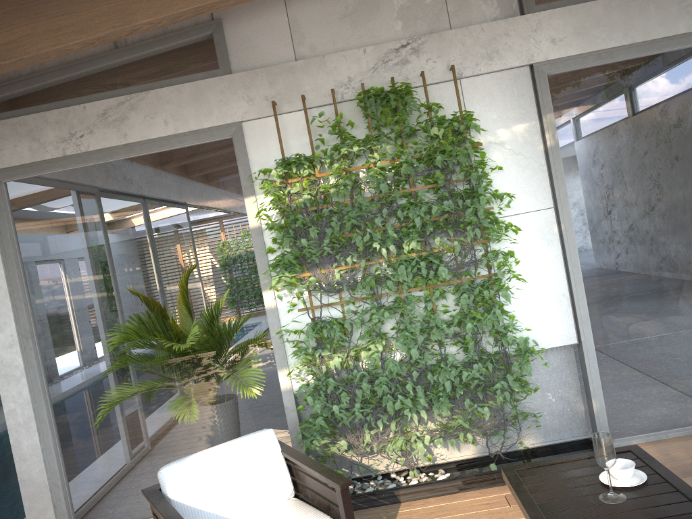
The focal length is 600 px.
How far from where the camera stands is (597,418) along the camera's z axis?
408 centimetres

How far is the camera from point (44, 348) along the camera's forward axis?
13.9ft

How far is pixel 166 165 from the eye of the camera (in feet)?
13.6

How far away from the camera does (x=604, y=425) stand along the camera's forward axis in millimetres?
4078

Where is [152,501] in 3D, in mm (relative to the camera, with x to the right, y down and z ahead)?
(-960, 1198, 2971)

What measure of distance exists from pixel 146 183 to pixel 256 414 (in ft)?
5.85

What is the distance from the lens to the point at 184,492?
9.95 feet

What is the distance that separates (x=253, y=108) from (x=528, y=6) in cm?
195

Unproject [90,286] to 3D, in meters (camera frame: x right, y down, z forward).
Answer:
(-1.79, 0.19, 4.20)

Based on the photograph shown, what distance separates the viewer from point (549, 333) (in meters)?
4.09

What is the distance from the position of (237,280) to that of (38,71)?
6.55 ft

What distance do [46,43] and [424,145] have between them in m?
2.37

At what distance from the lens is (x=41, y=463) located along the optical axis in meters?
4.21

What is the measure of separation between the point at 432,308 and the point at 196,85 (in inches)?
86.4

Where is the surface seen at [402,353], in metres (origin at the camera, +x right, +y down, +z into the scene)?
(0.39, 0.64, 4.12)

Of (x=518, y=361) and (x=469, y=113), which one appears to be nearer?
(x=469, y=113)

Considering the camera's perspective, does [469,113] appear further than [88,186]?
No

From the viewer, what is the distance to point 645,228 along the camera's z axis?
4.05 meters

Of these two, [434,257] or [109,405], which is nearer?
[434,257]

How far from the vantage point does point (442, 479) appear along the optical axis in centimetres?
385

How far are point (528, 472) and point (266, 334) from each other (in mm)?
1943
